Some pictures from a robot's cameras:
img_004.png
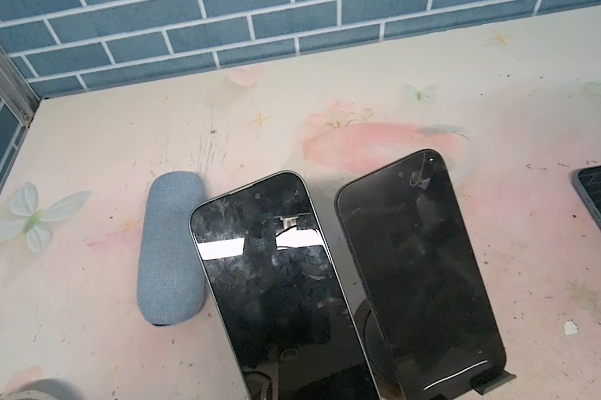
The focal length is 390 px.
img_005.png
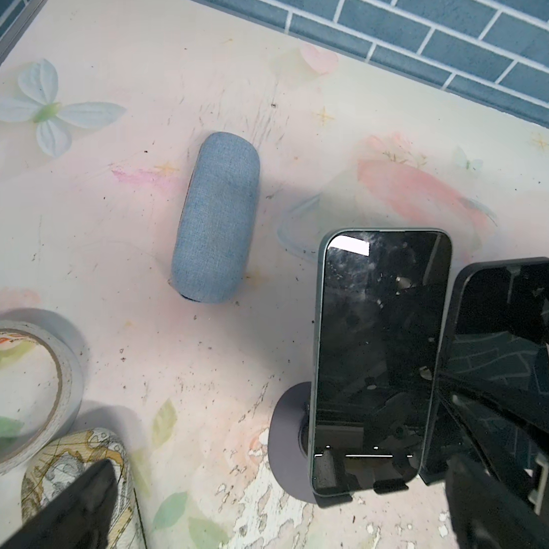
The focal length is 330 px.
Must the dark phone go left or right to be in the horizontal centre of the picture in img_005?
left
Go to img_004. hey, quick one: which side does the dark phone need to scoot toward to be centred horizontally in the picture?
left
